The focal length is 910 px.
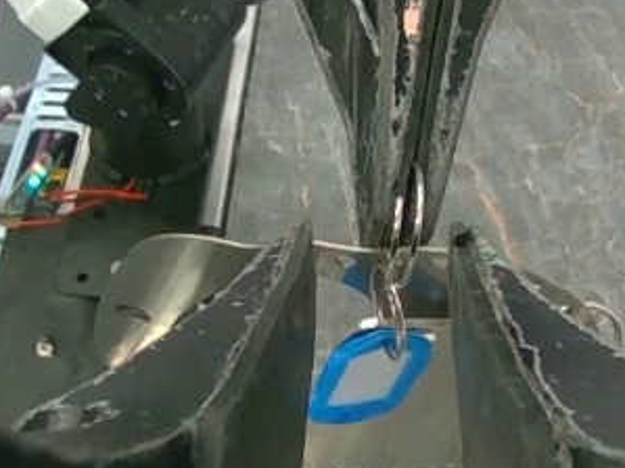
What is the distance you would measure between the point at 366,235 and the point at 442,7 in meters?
0.046

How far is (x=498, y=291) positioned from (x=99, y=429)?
2.14 inches

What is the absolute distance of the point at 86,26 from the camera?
408 mm

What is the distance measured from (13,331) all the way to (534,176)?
0.303 meters

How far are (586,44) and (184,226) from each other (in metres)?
0.296

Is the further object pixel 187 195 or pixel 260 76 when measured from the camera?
pixel 260 76

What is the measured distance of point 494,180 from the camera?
53.7 cm

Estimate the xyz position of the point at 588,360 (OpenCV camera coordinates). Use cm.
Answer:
(2.8, 1.3, 9.0)

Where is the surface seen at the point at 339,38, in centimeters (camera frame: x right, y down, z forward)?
(0.6, -4.1, 18.7)

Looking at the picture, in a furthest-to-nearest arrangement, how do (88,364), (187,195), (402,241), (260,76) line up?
1. (260,76)
2. (187,195)
3. (88,364)
4. (402,241)

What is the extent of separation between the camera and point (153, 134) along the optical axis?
1.556 ft

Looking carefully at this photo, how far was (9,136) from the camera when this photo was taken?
1.797ft

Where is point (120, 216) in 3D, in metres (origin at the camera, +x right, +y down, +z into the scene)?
(-0.105, -0.011, 0.513)

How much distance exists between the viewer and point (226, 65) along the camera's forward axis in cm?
57.7

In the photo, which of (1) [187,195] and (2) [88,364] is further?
(1) [187,195]

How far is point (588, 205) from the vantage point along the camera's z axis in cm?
52.8

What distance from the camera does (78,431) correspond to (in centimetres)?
7.3

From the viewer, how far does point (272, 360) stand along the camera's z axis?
0.101 meters

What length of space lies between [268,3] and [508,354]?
0.547 meters

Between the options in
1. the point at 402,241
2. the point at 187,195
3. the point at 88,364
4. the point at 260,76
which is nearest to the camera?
the point at 402,241

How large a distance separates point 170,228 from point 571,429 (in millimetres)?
449

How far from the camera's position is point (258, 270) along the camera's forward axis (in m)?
0.123
